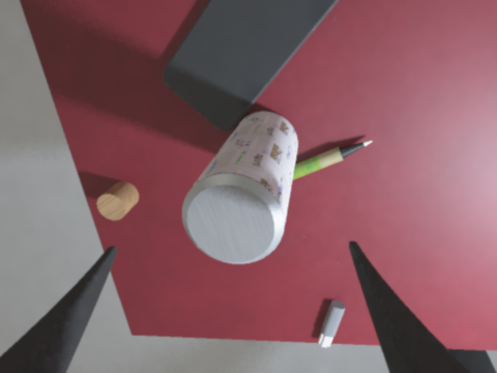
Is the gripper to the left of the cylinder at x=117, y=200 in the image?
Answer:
no
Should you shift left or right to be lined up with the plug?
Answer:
Right, no doubt.
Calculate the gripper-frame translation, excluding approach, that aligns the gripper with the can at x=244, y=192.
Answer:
It needs 0.5 cm right and 1.9 cm up.
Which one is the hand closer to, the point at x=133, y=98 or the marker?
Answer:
The nearer one: the marker.
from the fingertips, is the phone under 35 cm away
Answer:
yes
